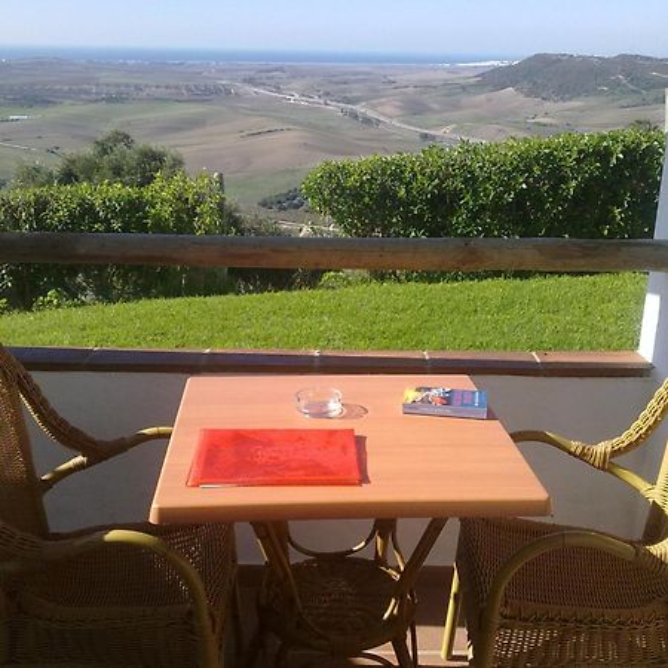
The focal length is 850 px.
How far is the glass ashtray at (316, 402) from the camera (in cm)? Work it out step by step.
Edge pixels: (295, 402), (343, 402)
Real span ≈ 11.7 cm
Span in the image = 343 - 295 = 48 px
Depth = focal length · real span / span in the image = 850 · 11.7 / 48 = 207.2 cm
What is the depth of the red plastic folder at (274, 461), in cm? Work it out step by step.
Edge pixels: (193, 457), (360, 457)
Real span ≈ 35.7 cm
Span in the image = 360 - 193 = 167 px
Depth = focal length · real span / span in the image = 850 · 35.7 / 167 = 181.7 cm
